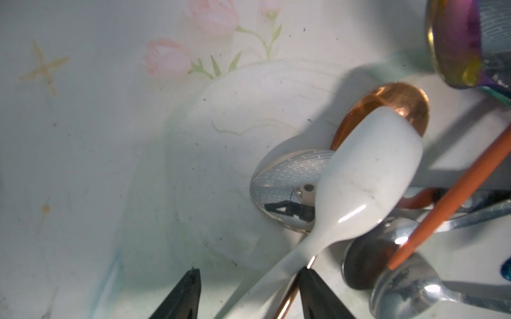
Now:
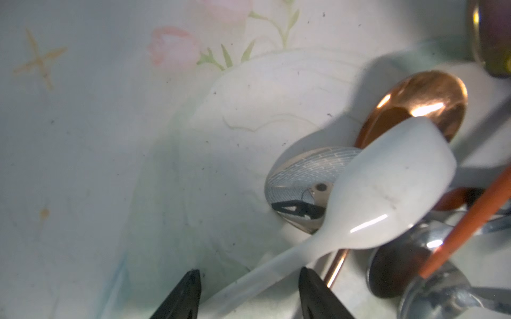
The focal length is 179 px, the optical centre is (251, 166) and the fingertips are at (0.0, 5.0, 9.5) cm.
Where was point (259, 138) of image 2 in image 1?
[244, 141]
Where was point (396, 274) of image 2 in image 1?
[368, 267]
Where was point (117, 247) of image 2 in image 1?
[112, 241]
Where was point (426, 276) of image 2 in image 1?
[397, 268]
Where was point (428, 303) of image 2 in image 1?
[399, 295]
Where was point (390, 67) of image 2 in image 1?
[365, 77]
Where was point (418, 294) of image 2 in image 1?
[389, 285]
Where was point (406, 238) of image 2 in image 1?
[379, 233]
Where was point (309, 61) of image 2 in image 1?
[291, 71]
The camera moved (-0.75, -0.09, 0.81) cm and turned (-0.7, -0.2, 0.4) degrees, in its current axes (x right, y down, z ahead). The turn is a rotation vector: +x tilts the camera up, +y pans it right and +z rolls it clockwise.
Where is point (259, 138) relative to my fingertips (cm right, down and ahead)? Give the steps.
In image 1: (244, 141)
Lens distortion: small, but non-square pixels can throw off triangulation
Depth by eye ≈ 9.4 cm
Right of the camera ≈ 0.4 cm
Down from the camera ≈ -1.3 cm
From the fingertips = (right, down, depth) - fingertips = (0.4, -1.3, 9.4) - (0.0, 5.0, 9.5) = (0.4, -6.3, -0.1) cm
Would the fingertips close on that exact spot? no
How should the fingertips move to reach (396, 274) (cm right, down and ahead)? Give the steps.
In image 1: (368, 267)
Lens distortion: small
Corrected for the turn = (368, 267) rotated by (0.7, 0.2, -0.4) degrees = (369, 264)
Parallax in x = 369 - 396 = -27 px
Pixels from centre = 369 - 251 = 118 px
Depth = (focal length × move right - pixels from centre × move ahead) / parallax = (179 × (-0.75) - 118 × 0.81) / (-27) = (-134.25 - 95.58) / (-27) = -229.83 / (-27) = 8.5 cm
Right of the camera ≈ 7.0 cm
Down from the camera ≈ 4.8 cm
From the fingertips = (right, down, depth) - fingertips = (7.0, 4.8, 8.5) - (0.0, 5.0, 9.5) = (7.0, -0.2, -1.0) cm
Would the fingertips close on that exact spot? no
